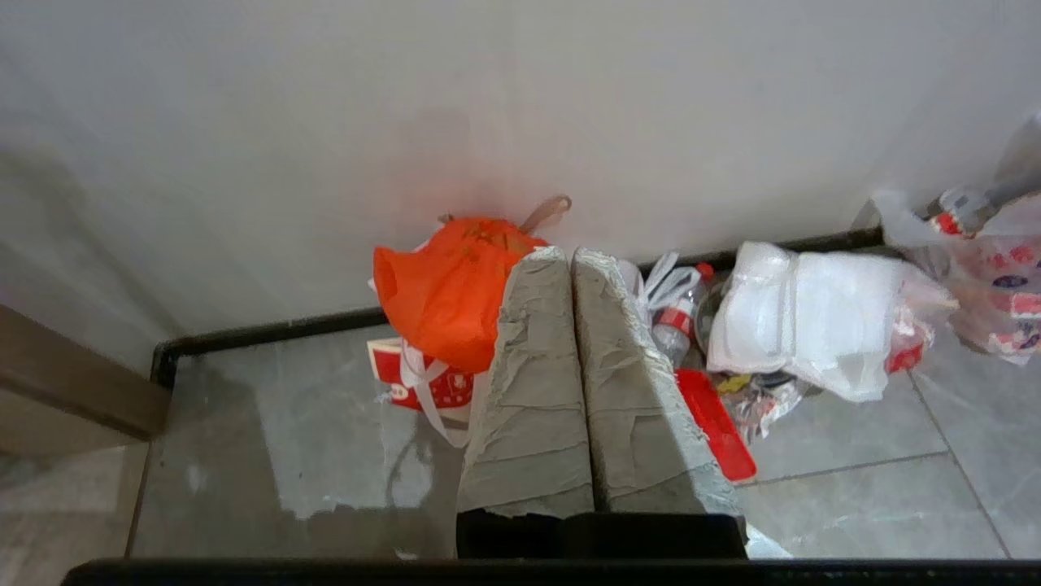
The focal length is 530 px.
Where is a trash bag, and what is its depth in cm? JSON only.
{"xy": [439, 282], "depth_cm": 59.9}
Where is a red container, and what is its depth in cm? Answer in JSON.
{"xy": [706, 408], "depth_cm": 77.4}
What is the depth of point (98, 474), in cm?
81.9
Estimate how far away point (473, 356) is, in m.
0.601
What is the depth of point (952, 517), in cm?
72.2
